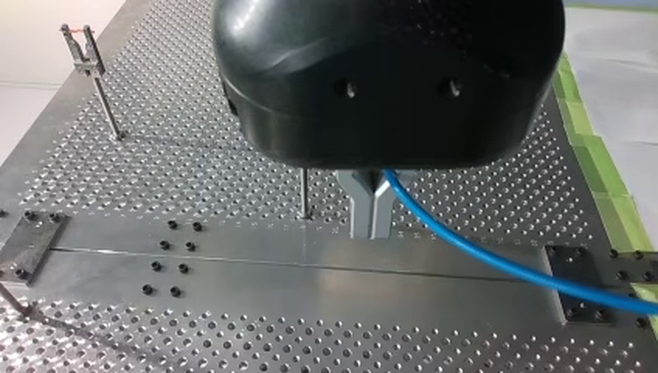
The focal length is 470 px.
between pixel [588, 209] and pixel [173, 38] which is further from camera
(A) pixel [173, 38]
(B) pixel [588, 209]
Answer:
(A)
Quick one: depth of the clips at [78, 52]?
(A) 207.0 cm
(B) 57.9 cm
(C) 109.5 cm
Answer:
(B)
How far away from the viewer does pixel [146, 72] sit?
(A) 78.4 cm
(B) 131.3 cm
Answer:
(A)
